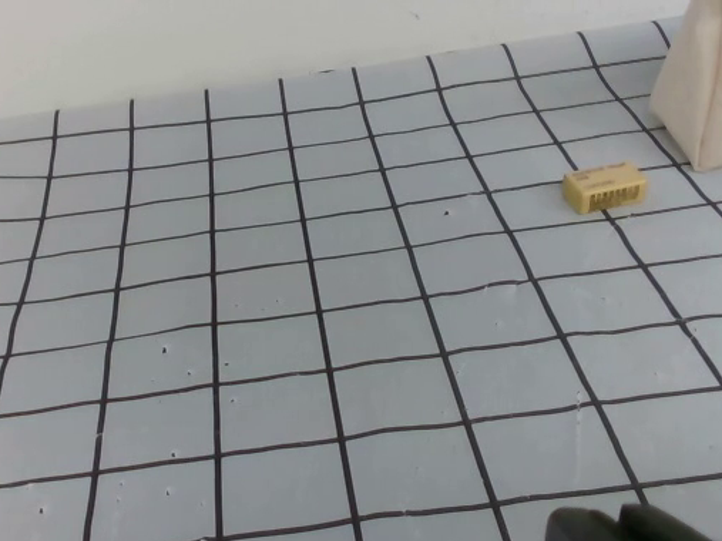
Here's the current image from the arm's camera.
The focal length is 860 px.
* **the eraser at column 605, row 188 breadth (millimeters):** 23
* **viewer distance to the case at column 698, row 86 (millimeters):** 427
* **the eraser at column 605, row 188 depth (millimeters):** 425
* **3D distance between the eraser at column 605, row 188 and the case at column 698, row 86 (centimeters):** 6.9
